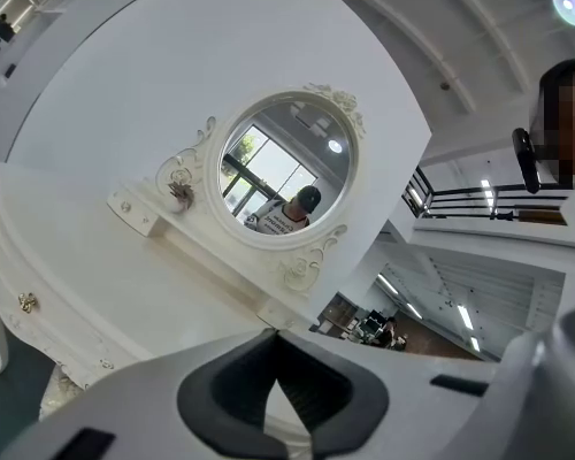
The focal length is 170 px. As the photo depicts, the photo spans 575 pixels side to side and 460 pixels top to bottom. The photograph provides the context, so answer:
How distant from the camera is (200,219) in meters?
0.521

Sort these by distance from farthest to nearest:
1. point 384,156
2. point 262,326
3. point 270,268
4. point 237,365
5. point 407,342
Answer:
point 407,342 > point 384,156 > point 270,268 > point 262,326 > point 237,365

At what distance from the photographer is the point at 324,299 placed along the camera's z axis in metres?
0.673

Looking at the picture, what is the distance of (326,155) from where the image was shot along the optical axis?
0.662m

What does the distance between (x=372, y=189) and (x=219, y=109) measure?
641 mm

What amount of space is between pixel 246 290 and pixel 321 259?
285 mm

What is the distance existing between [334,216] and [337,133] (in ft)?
1.167

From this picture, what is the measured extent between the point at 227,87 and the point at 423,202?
3.902 metres

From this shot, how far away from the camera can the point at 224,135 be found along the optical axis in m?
0.514

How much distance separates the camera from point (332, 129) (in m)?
0.664

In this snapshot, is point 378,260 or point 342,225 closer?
point 342,225

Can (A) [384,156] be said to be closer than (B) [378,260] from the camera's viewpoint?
Yes

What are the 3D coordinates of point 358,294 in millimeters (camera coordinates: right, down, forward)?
(1822, 1627, 4093)

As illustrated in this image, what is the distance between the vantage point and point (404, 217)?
8.979 ft

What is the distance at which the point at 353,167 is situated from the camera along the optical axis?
0.646 metres

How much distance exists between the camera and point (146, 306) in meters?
0.205

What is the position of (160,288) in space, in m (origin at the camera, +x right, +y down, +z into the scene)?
(-0.241, 0.107, 0.270)

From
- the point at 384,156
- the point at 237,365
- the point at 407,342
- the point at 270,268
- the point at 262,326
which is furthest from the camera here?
the point at 407,342

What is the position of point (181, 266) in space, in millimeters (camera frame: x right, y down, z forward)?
(-283, 93, 408)

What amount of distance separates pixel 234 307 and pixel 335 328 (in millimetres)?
3957

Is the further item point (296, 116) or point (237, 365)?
point (296, 116)

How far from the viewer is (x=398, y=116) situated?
70.2 cm

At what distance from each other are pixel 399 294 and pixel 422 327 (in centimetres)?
160.5
